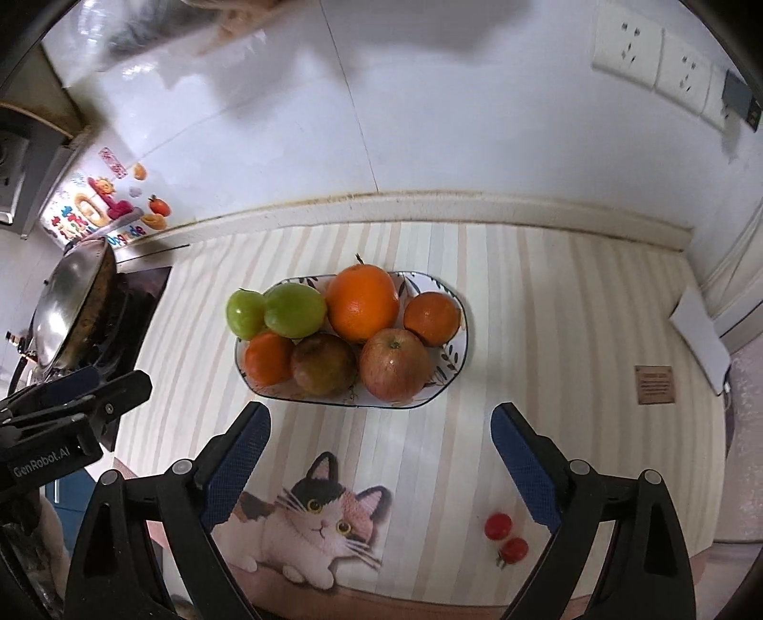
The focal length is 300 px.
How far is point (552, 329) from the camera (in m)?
0.30
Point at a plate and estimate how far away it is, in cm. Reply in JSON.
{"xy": [456, 367], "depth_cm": 27.7}
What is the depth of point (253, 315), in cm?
31.5
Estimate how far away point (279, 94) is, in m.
0.25
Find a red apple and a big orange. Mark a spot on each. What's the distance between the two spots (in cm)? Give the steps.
Red apple: at (395, 370), depth: about 25.0 cm
Big orange: at (363, 303), depth: about 27.3 cm
Offset in the image plane: about 6.5 cm
Depth offset = 27.3 - 25.0 = 2.3 cm
Total distance = sqrt(offset in the image plane^2 + depth offset^2) = sqrt(6.5^2 + 2.3^2) = 6.9 cm
